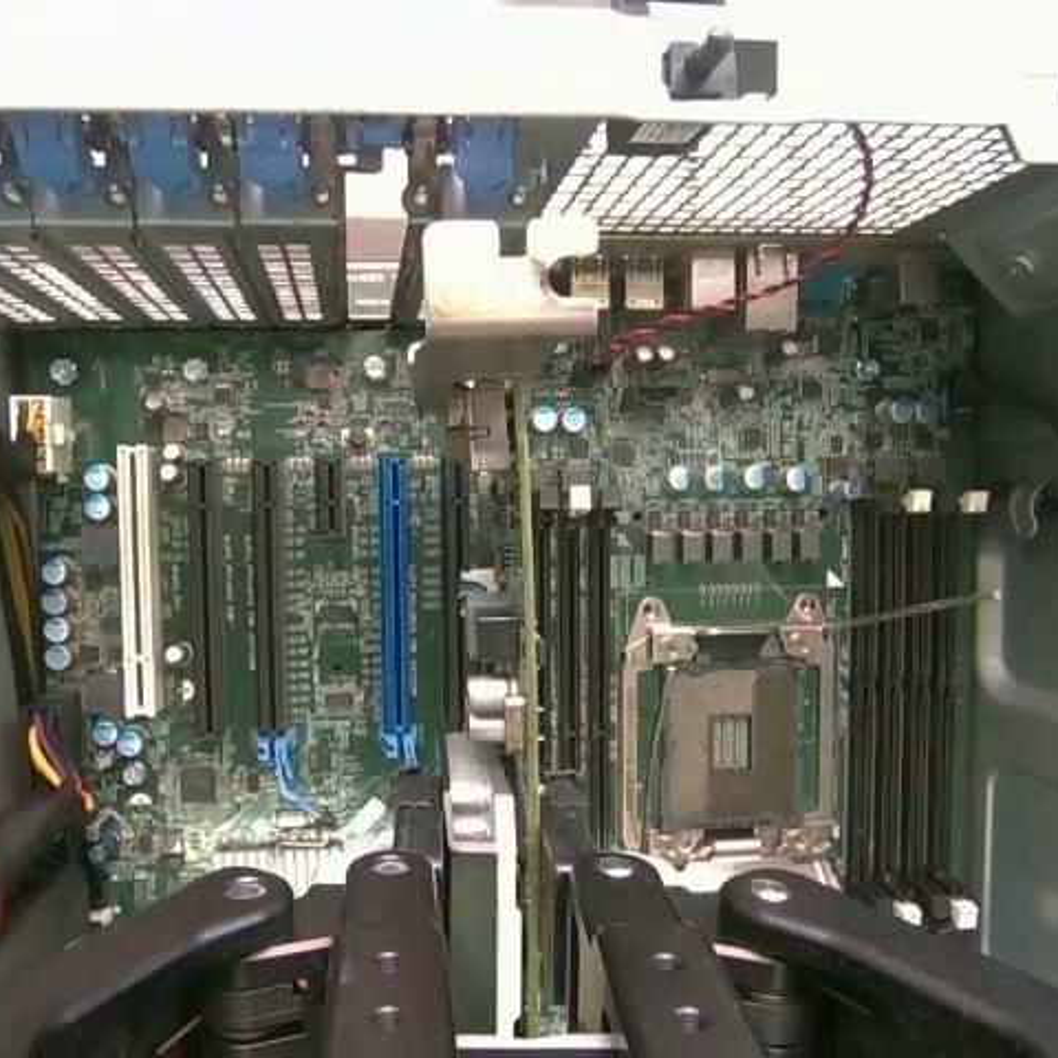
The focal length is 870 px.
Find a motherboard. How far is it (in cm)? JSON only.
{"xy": [285, 571], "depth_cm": 28.7}
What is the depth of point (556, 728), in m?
0.295
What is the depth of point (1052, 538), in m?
0.279
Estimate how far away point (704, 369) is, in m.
0.296
